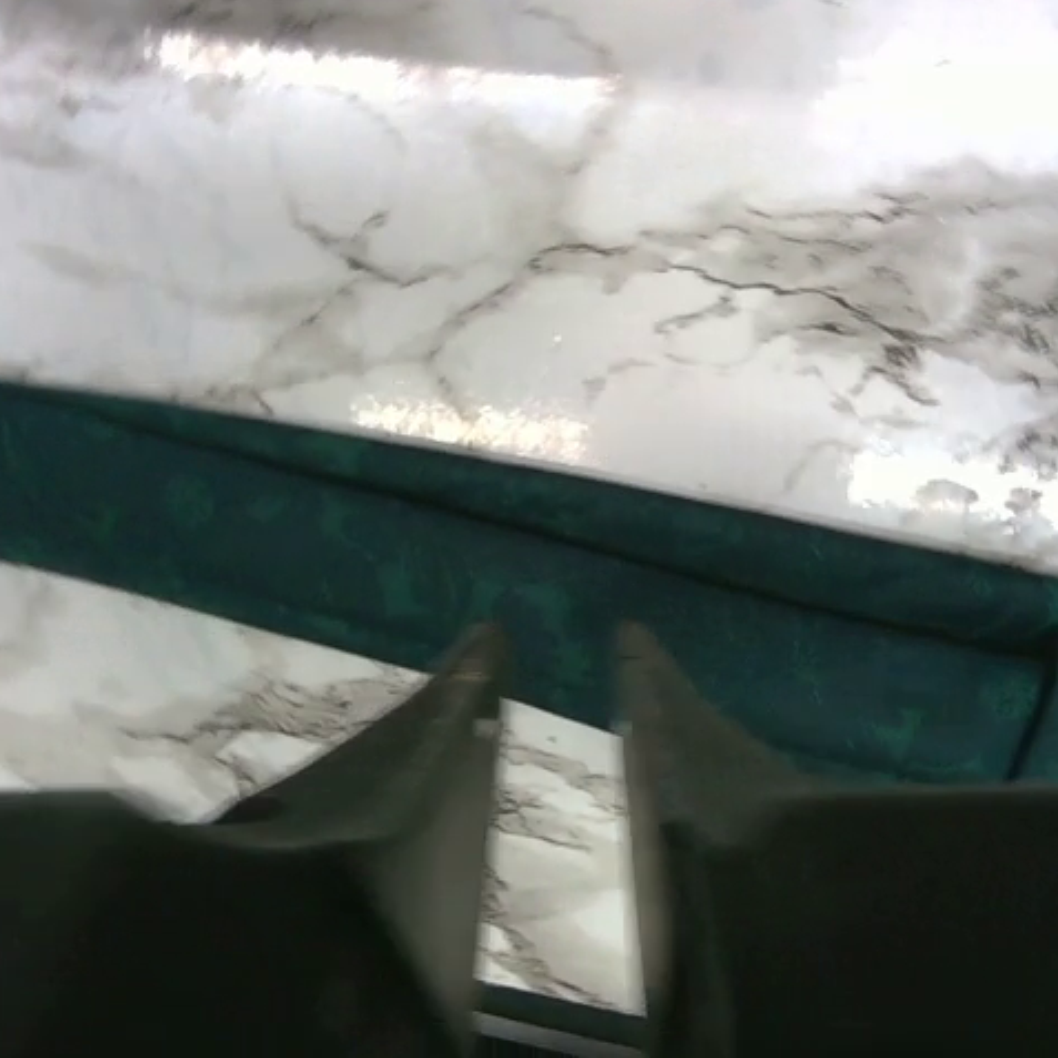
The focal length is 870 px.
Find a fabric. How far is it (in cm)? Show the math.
Position in the image: (881, 659)
Endpoints: (561, 712), (609, 484)
Span in the image = sqrt((609 - 561)^2 + (712 - 484)^2) = 233 px
Actual span ≈ 5.1 cm
Distance = focal length * actual span / span in the image = 870 * 5.1 / 233 = 19.0 cm
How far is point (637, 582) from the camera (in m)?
0.180
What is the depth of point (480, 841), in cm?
11.9
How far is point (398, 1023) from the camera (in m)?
0.074
